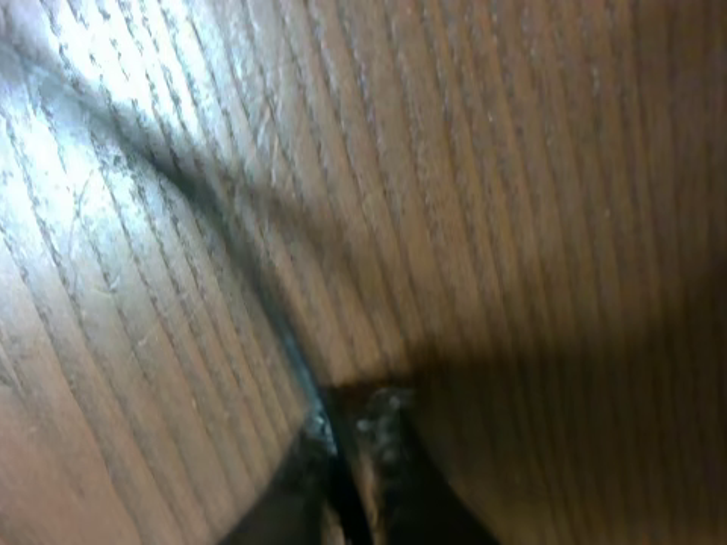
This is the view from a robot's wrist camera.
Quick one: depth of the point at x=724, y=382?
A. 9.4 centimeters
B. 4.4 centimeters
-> A
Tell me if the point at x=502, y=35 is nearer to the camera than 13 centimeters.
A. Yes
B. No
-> A
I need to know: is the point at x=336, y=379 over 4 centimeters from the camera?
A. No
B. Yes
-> B
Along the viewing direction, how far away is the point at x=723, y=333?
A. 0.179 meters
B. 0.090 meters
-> B
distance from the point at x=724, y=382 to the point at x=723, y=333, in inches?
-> 0.4 inches
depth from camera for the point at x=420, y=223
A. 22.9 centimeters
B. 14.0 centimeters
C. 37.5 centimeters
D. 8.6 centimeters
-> D
